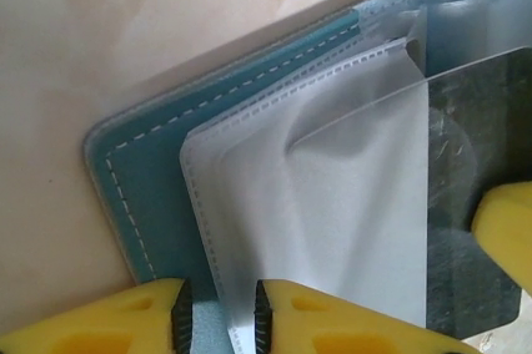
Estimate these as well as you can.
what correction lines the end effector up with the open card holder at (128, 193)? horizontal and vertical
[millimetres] Left: 15 mm; up: 27 mm.
